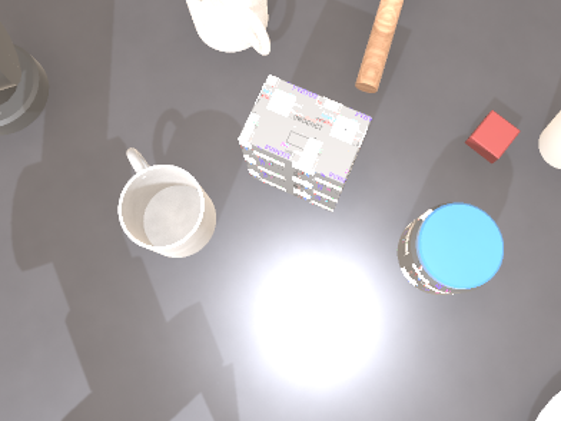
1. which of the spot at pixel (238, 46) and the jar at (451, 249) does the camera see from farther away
The spot at pixel (238, 46).
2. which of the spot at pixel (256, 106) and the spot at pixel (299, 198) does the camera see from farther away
The spot at pixel (299, 198).
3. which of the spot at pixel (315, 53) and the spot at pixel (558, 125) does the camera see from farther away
The spot at pixel (315, 53).
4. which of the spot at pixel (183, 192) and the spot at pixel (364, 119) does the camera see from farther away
The spot at pixel (183, 192).
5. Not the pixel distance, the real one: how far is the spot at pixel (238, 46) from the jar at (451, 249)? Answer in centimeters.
Roughly 31.7 centimeters.
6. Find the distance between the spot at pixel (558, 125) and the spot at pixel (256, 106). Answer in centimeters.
Roughly 29.8 centimeters.
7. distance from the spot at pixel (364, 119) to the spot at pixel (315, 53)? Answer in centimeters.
Roughly 20.1 centimeters.
